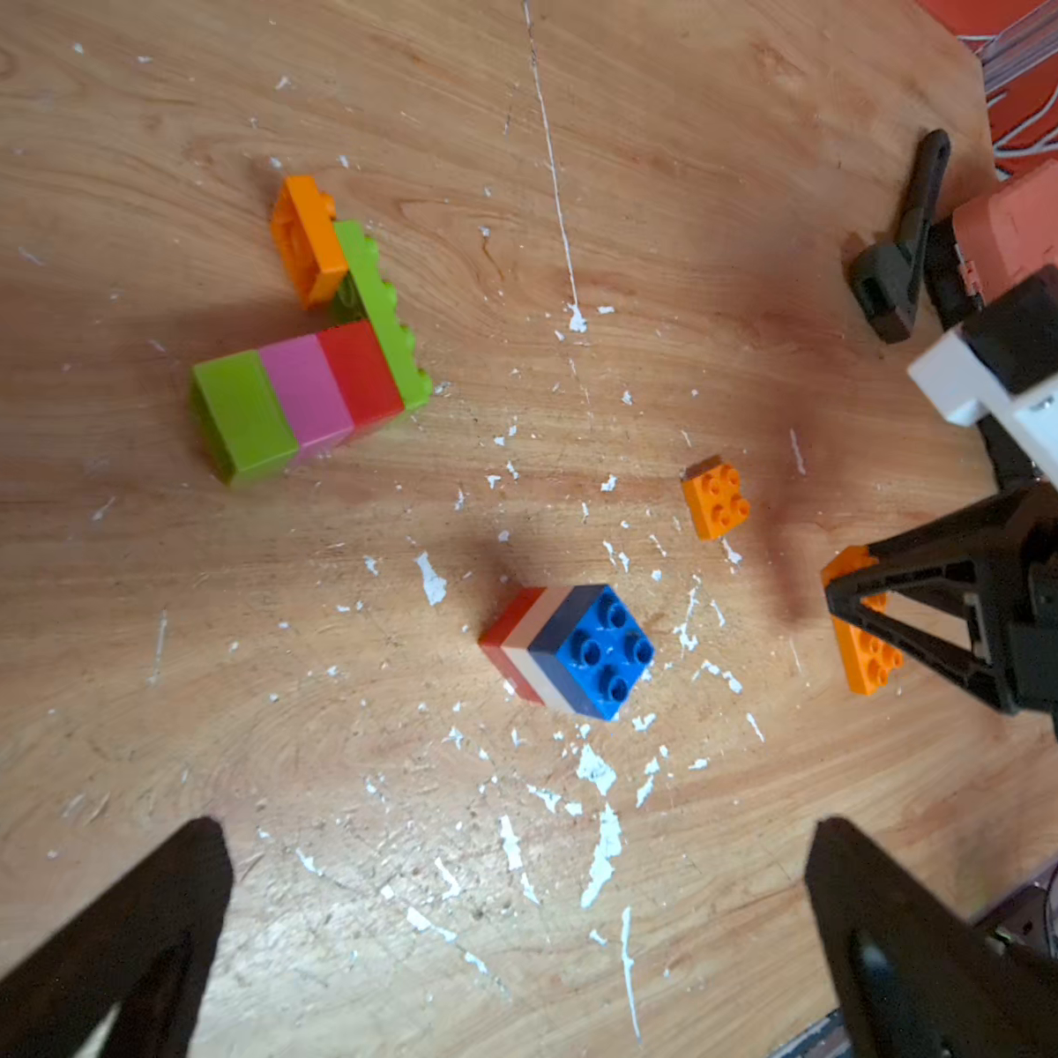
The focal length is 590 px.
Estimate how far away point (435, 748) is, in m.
0.228
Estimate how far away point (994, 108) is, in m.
0.674
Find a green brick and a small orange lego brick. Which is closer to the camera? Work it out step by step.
Green brick: pixel (249, 435), depth ≈ 17.8 cm
Small orange lego brick: pixel (719, 509), depth ≈ 30.8 cm
Comparison: 17.8 < 30.8
Closer: green brick
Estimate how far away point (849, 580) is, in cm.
28.3
